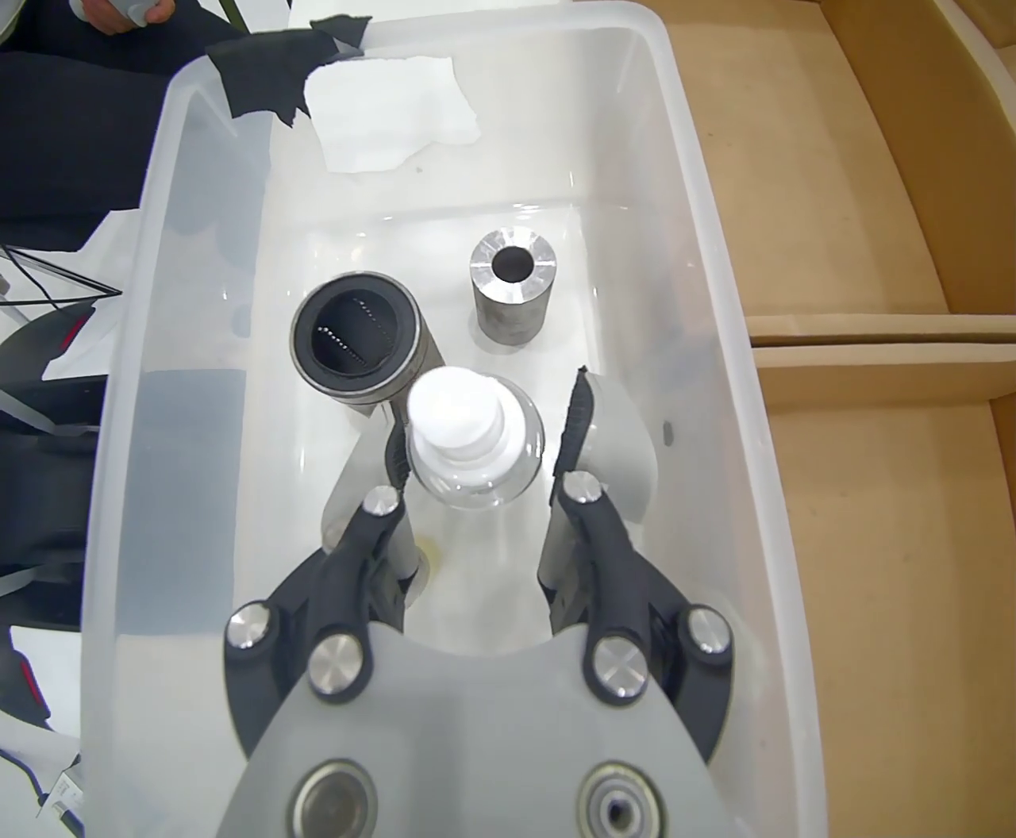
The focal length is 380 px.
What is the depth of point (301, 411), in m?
0.209
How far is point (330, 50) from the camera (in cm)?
14.0
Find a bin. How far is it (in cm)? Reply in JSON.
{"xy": [714, 262], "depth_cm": 11.0}
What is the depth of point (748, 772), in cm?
9.5
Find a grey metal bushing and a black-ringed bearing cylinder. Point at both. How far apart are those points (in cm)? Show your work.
Grey metal bushing: pixel (512, 282), depth ≈ 16.9 cm
Black-ringed bearing cylinder: pixel (357, 337), depth ≈ 16.8 cm
Offset in the image plane ≈ 7.3 cm
Depth offset = 16.9 − 16.8 = 0.1 cm
Total distance = √(offset in the image plane² + depth offset²) = √(7.3² + 0.1²) = 7.3 cm
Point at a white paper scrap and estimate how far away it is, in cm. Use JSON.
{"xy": [389, 112], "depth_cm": 16.7}
